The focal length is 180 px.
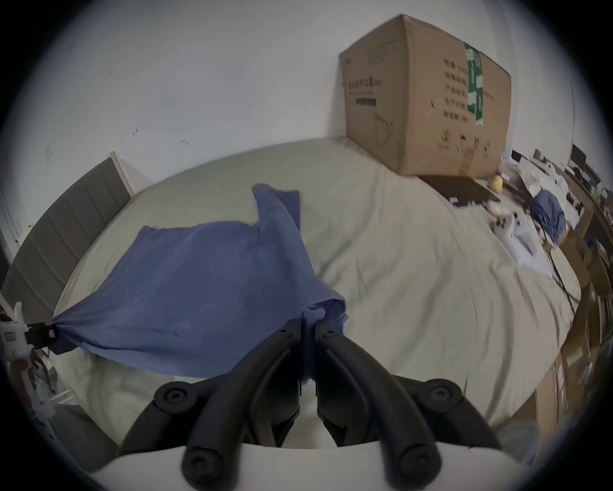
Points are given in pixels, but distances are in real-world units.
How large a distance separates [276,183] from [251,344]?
418mm

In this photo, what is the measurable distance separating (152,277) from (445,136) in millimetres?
813

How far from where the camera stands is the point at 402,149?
1.380ft

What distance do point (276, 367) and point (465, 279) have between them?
0.965ft

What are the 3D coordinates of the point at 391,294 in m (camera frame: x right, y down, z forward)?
(0.112, 0.064, 0.216)

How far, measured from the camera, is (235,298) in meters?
0.233

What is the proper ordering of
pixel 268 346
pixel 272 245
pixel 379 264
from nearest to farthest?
pixel 268 346 < pixel 379 264 < pixel 272 245

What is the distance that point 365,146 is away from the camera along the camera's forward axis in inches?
26.59

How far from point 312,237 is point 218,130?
3.046 feet

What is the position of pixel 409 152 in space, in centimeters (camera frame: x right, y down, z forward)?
(29.1, -26.3, 41.5)

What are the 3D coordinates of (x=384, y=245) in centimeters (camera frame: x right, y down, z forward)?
(12.7, 0.0, 27.7)

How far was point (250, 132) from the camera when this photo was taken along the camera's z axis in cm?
83.9

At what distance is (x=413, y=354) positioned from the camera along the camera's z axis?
15.7cm

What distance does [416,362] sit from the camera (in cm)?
15.0

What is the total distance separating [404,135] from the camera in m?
0.389

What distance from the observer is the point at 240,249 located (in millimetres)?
291

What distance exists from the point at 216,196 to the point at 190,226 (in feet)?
0.461

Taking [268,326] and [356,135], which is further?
[356,135]

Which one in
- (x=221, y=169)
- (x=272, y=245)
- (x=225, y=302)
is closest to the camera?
(x=225, y=302)

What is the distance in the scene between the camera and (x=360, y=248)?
10.97 inches

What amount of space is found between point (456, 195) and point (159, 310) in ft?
2.289

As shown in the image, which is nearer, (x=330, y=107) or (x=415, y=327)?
(x=415, y=327)

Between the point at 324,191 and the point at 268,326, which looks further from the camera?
the point at 324,191
